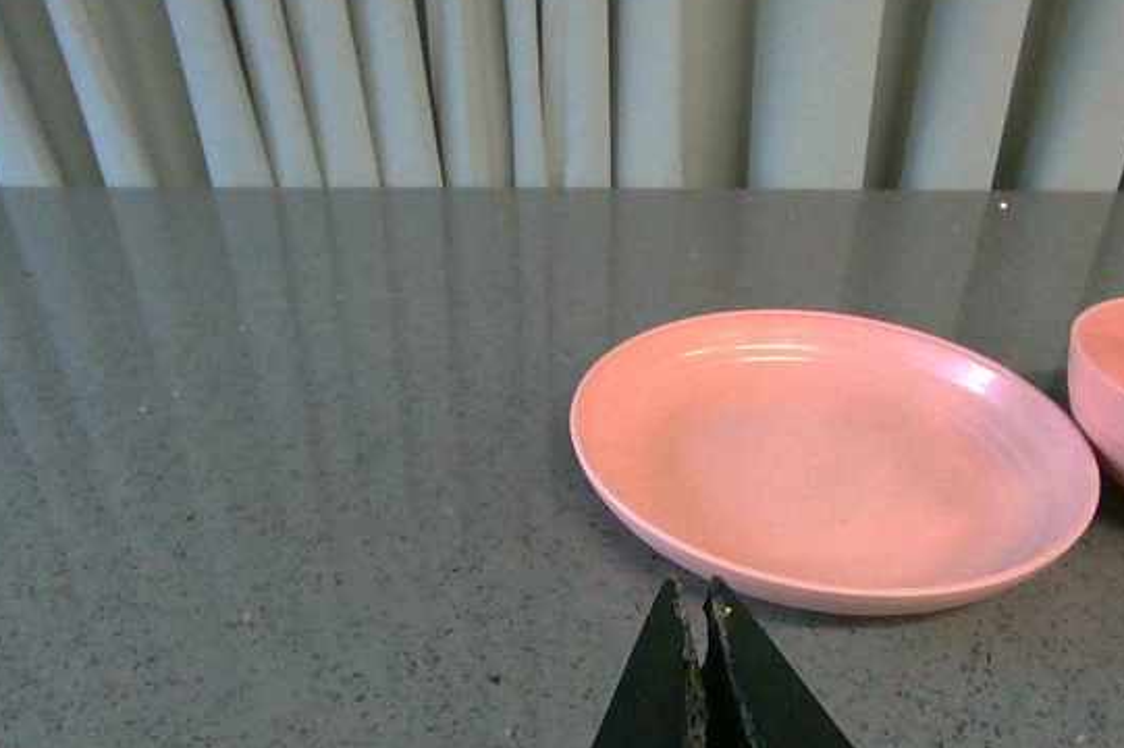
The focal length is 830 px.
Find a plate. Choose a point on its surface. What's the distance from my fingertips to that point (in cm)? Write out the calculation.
Where the fingertips would meet: pixel (674, 590), depth: about 10.2 cm
Plate: pixel (840, 464), depth: about 33.7 cm
Forward = object depth - fingertip depth = 33.7 - 10.2 = 23.5 cm
Right of the fingertips: about 8.8 cm
Down from the fingertips: about -0.1 cm
Total distance = sqrt(forward^2 + right^2 + down^2) = sqrt(23.5^2 + 8.8^2 + (-0.1)^2) = 25.1 cm
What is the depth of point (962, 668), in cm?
25.1
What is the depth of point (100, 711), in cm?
23.6
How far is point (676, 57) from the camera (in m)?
0.631
